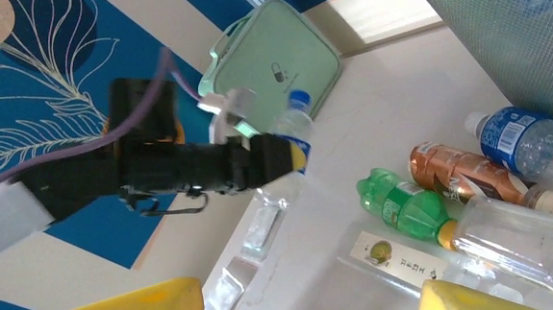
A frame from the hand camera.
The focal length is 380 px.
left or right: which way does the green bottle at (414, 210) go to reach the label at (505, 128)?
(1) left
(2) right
2
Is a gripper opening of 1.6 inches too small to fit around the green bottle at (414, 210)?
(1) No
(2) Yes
2
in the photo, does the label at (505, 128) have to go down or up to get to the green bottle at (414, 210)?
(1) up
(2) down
2
